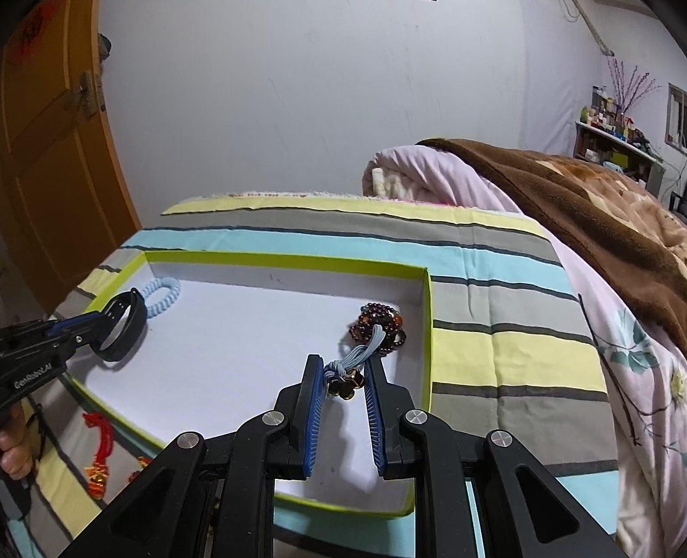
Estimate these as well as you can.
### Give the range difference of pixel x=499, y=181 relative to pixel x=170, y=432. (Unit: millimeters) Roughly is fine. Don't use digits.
Three hundred seventeen millimetres

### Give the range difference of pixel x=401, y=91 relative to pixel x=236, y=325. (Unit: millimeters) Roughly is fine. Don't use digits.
Eight hundred sixty-nine millimetres

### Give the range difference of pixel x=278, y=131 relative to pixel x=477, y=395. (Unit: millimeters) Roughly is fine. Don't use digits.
Nine hundred forty-five millimetres

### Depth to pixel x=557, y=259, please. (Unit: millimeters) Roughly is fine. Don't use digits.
Two hundred thirty-five millimetres

